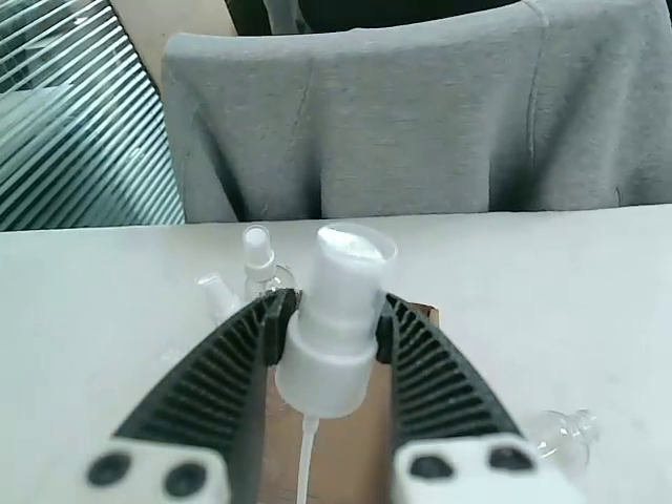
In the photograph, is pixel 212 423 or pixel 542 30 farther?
pixel 542 30

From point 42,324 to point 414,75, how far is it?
0.478m

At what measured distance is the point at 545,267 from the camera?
47.4cm

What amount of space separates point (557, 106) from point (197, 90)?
34.8 centimetres

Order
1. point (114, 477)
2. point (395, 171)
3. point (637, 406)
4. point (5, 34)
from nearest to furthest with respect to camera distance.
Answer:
point (114, 477) → point (637, 406) → point (395, 171) → point (5, 34)

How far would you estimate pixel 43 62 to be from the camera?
97.4cm

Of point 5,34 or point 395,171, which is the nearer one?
point 395,171

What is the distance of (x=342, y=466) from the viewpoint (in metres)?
0.352

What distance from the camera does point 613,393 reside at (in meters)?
0.362

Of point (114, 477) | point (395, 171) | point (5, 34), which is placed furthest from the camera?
point (5, 34)

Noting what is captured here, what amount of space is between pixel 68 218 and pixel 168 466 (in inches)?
43.50

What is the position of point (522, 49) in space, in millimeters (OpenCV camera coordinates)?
(153, -173, 407)

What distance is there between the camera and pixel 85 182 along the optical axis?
1072mm

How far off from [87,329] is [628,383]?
1.700 feet

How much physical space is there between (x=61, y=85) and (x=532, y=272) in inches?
40.70

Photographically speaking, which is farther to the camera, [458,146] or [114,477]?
[458,146]

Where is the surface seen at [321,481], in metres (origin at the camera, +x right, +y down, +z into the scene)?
(-0.016, 0.167, 0.346)

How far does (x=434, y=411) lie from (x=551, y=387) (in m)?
0.326

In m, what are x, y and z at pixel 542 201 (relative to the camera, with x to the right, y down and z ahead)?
(0.223, -0.058, 0.534)

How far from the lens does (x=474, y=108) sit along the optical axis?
44.7cm

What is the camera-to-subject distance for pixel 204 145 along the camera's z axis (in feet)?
1.677

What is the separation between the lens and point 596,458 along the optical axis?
33.0cm

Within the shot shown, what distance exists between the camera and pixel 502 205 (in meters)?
0.563
